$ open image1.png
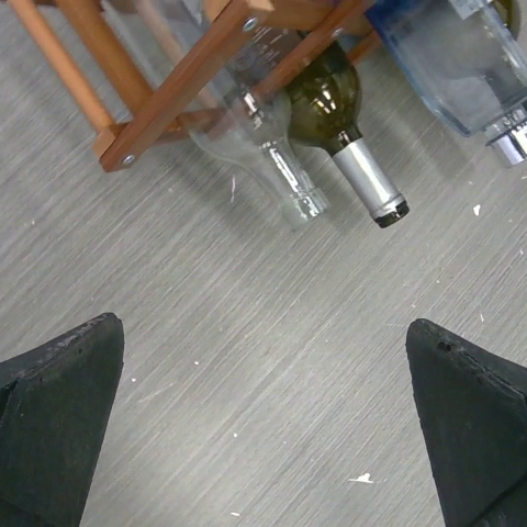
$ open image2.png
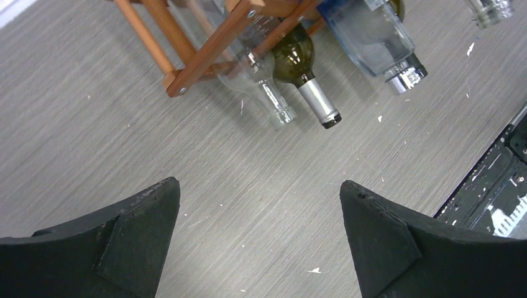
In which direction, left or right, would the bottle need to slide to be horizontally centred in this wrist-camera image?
left
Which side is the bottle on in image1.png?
right
